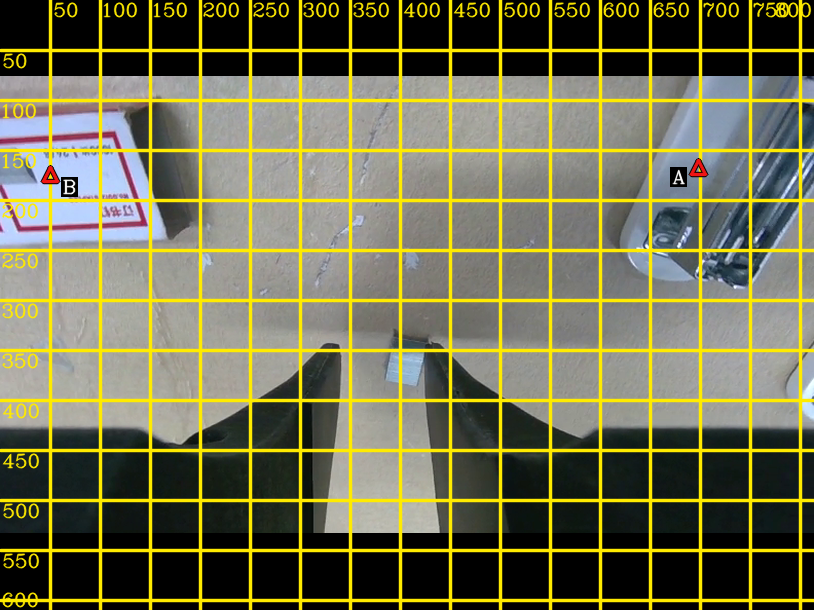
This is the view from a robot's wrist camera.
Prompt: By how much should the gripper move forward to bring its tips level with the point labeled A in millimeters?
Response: 20 millimeters.

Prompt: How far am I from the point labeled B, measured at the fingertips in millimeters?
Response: 111 millimeters.

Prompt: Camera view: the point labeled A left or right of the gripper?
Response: Right.

